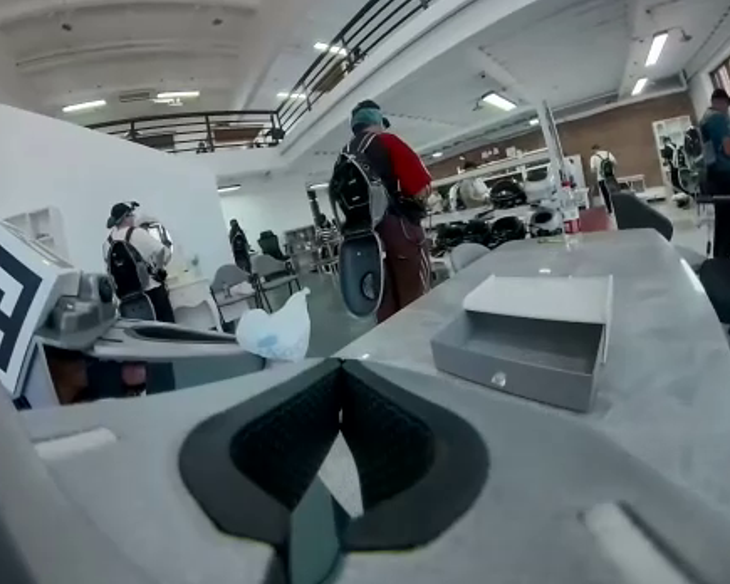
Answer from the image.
1. Give a pixel on any box, and its distance along the optical axis in m.
(527, 333), 0.40 m
